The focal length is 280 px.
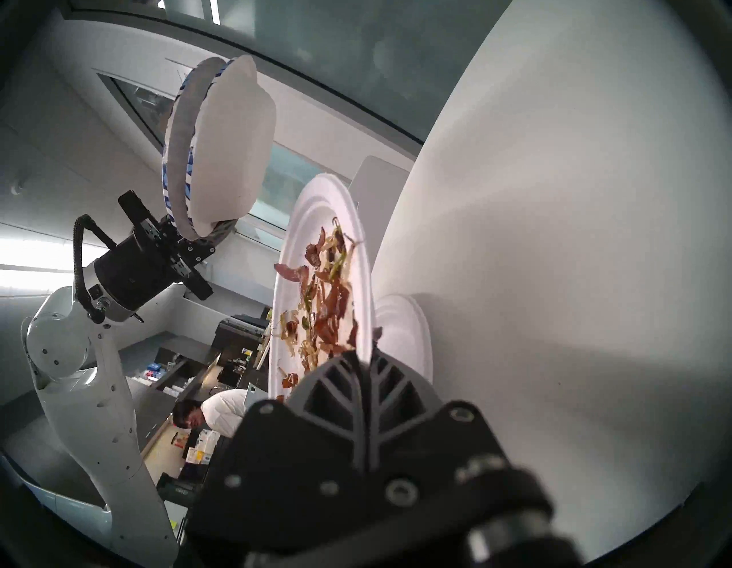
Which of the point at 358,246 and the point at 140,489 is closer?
the point at 358,246

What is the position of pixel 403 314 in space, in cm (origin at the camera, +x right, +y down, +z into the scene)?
(4.3, 3.8, 29.2)

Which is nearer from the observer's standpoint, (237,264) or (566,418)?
(566,418)

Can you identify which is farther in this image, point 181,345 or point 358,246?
point 181,345

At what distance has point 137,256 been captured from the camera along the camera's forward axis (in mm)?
263

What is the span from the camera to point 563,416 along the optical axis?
0.11 metres

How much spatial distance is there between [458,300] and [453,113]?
0.36 meters

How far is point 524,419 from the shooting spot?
4.91 inches

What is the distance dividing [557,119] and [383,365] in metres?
0.23

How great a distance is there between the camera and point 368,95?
94.6 cm

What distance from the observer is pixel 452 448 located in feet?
0.20

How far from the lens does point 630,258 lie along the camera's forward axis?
0.354 ft

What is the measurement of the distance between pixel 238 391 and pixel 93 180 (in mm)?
2403

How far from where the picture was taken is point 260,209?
375.7 centimetres

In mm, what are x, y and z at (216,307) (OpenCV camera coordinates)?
(-3090, 619, 5696)

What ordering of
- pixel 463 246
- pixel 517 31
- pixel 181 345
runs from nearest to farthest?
pixel 463 246 < pixel 517 31 < pixel 181 345

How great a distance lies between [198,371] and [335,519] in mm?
5419

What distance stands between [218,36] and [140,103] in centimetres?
141.3

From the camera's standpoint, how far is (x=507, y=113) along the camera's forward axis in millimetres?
267

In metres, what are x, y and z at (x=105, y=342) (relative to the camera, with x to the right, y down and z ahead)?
(-0.293, 0.074, 0.270)

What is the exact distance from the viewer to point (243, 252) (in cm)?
562.9

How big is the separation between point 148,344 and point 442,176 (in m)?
5.67

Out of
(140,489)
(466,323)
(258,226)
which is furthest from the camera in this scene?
(258,226)
